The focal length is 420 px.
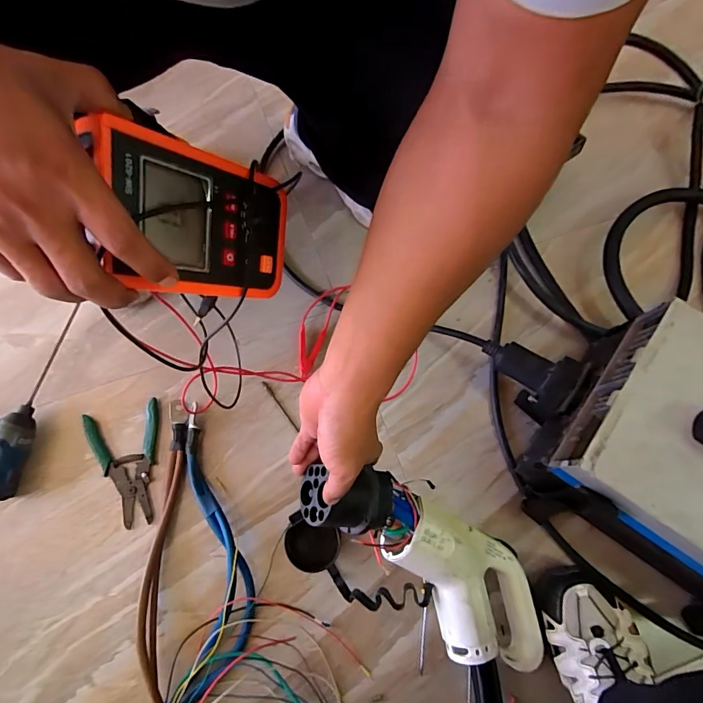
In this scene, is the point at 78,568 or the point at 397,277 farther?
the point at 78,568

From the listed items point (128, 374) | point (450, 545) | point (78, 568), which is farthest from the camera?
point (128, 374)

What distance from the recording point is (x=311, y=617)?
0.504 m

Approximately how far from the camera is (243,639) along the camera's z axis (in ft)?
1.598

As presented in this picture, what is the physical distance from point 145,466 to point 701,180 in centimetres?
97.9

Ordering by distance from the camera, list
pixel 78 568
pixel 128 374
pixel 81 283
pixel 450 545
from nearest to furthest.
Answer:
pixel 81 283 < pixel 450 545 < pixel 78 568 < pixel 128 374

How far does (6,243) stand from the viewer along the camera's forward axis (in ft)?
0.682

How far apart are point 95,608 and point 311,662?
28.6 cm

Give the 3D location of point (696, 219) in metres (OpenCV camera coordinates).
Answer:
(0.549, -0.205, 0.736)

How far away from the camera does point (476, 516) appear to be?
0.566m

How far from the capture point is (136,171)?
0.865 feet

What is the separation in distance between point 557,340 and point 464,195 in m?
0.477

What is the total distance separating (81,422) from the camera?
0.559m

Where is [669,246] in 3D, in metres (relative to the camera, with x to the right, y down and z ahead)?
(0.498, -0.160, 0.719)

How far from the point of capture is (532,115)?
0.224 m

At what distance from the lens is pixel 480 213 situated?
9.68 inches

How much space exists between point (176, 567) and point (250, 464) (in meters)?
0.165

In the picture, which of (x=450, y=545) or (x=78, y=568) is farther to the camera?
(x=78, y=568)

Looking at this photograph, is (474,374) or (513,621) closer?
(513,621)

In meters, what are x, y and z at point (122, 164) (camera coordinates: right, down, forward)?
(-0.140, -0.112, 0.256)

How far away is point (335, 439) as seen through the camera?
0.334 meters

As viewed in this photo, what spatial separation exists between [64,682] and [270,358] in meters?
0.484

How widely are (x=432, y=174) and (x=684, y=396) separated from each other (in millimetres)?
413
